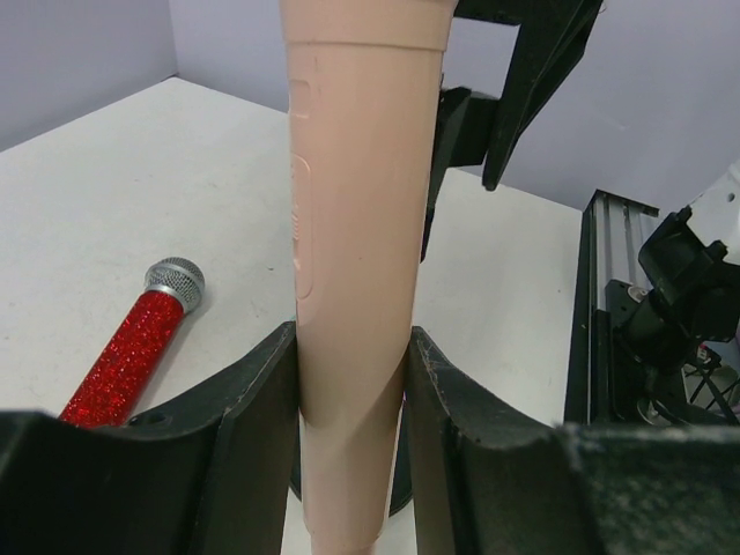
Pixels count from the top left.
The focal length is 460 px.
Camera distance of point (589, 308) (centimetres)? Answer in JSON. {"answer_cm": 50.6}
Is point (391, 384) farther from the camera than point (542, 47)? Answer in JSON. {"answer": false}
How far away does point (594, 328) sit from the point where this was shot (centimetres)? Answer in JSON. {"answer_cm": 48.3}
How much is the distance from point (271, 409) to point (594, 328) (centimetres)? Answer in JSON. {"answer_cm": 46.7}
